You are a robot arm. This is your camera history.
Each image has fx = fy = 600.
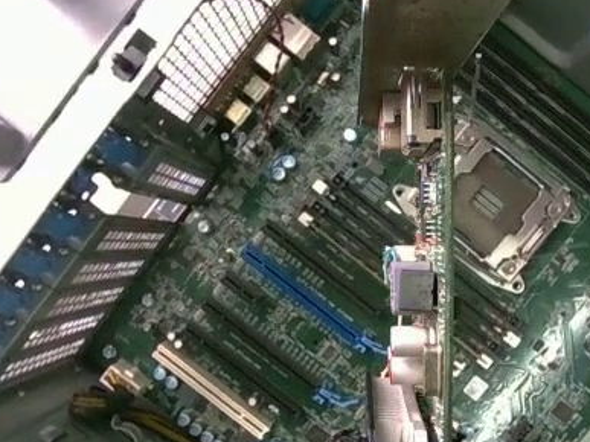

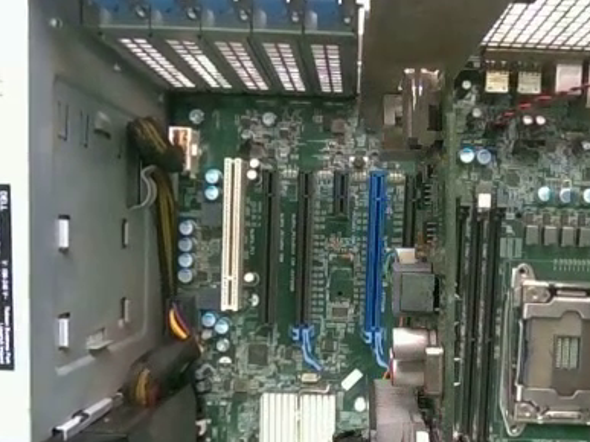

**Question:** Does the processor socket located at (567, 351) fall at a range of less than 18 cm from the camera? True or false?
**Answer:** false

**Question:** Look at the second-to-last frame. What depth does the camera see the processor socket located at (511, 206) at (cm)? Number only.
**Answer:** 36.2

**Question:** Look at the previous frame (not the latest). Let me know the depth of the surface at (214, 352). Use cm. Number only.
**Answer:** 37.7

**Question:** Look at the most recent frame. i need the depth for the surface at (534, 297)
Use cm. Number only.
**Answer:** 33.2

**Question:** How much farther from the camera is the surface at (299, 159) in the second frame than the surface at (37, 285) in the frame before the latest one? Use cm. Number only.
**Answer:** 7.2

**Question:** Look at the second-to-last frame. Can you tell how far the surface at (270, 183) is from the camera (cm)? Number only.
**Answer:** 38.3

